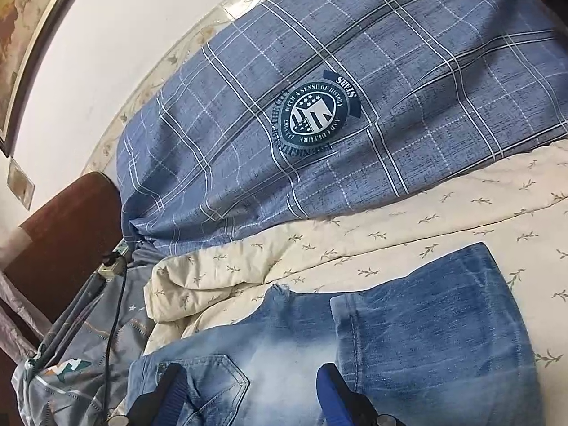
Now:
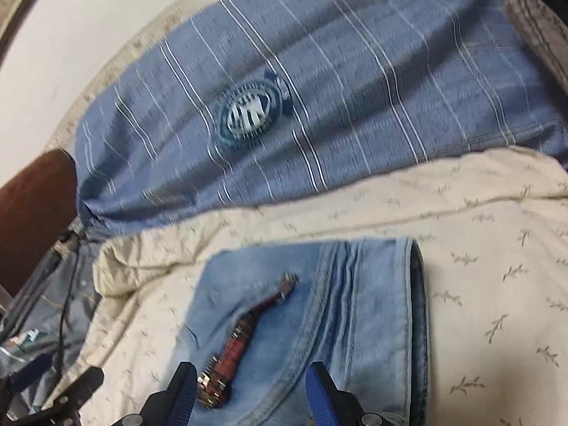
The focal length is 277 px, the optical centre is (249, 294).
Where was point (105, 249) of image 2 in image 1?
[158, 269]
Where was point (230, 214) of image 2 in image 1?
[300, 227]
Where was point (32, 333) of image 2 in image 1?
[73, 362]
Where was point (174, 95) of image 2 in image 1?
[226, 102]
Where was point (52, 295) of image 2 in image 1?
[96, 321]
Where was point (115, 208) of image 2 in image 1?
[167, 226]
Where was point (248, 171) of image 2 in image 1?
[321, 177]
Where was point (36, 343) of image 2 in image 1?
[77, 373]
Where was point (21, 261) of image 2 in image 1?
[61, 286]
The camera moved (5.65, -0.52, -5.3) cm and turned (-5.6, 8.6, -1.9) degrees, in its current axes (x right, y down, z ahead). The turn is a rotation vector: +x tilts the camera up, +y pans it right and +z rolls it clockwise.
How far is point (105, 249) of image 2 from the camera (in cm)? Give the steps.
Match in image 1: (158, 269)
Lens distortion: too large to triangulate
Depth ≈ 48.8 cm
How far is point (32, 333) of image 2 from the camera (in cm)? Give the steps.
Match in image 1: (73, 362)
Lens distortion: too large to triangulate
Depth ≈ 44.5 cm
